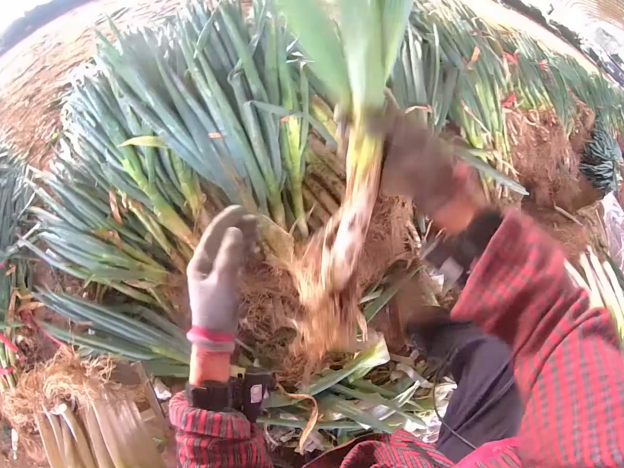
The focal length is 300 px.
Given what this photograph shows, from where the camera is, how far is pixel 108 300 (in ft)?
2.40

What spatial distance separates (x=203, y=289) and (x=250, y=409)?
0.15m

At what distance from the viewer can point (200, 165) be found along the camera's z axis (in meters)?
0.68

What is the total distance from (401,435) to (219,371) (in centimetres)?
42.7

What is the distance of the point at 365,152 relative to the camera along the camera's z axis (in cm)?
29.4

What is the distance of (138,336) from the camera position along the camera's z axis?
0.72 meters

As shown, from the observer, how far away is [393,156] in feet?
1.00

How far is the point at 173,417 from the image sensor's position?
261 millimetres

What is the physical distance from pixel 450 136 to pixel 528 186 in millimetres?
551

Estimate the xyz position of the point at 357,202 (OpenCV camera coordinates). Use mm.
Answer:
(49, -34, 325)

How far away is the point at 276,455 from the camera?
2.189ft

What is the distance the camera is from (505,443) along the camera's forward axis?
0.782 ft

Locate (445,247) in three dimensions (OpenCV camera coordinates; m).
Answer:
(0.142, 0.012, 0.300)

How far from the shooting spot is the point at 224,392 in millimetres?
293

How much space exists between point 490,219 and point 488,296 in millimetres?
85

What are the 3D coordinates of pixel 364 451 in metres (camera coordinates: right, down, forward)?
(0.090, 0.374, 0.417)
